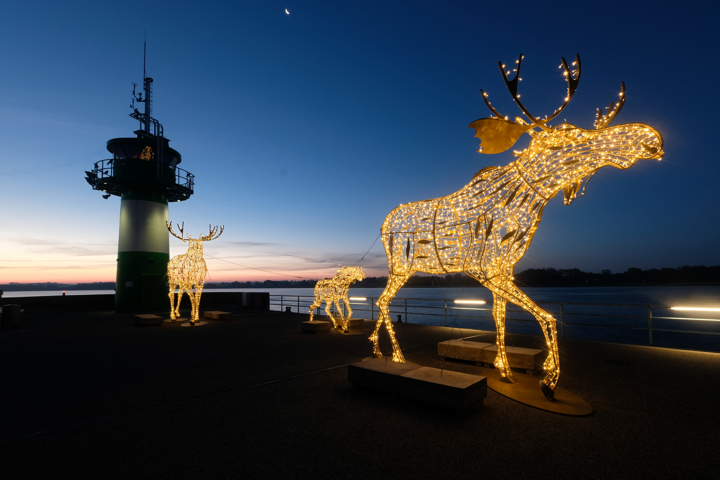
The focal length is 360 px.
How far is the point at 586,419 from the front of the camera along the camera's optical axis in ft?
11.5

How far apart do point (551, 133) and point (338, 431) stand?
3.89 m

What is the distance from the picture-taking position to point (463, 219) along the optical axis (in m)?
4.87

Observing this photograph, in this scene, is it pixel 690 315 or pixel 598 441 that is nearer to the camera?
pixel 598 441

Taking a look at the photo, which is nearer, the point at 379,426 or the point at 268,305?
the point at 379,426

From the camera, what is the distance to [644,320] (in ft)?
135

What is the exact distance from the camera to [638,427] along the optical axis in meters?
3.31

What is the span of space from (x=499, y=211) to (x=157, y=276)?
16206mm

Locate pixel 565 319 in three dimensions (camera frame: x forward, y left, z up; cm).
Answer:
(5050, -2899, -1118)

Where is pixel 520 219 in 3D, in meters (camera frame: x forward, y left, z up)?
(4.37, -1.96, 0.25)

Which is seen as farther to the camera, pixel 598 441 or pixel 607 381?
pixel 607 381

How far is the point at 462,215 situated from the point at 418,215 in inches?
27.6

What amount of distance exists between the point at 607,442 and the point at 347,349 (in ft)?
15.5

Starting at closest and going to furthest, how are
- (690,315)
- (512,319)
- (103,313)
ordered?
1. (512,319)
2. (103,313)
3. (690,315)

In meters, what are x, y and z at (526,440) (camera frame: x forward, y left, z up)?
(3.09, -1.44, -1.73)

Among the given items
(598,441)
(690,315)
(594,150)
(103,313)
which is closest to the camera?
(598,441)

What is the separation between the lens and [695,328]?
40159 mm

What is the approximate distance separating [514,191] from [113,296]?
66.9 feet

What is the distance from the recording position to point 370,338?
19.3 ft

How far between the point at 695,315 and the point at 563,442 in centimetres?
6774

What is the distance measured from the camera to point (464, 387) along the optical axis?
3.56 meters

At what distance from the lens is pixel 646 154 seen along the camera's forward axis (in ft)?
11.7

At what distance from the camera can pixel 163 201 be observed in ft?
55.8
